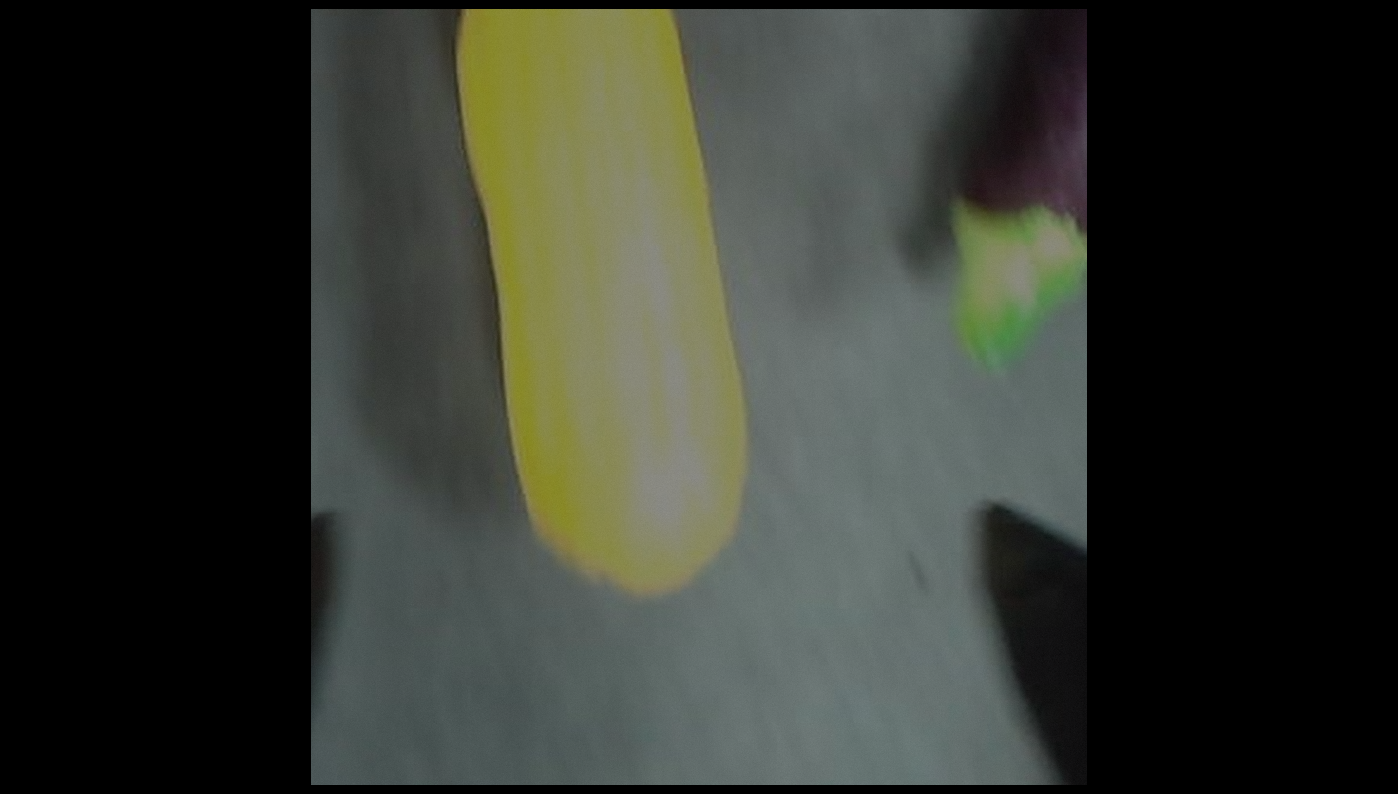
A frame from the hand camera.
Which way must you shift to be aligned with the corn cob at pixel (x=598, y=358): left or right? Left
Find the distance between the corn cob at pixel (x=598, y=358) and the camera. 185 millimeters
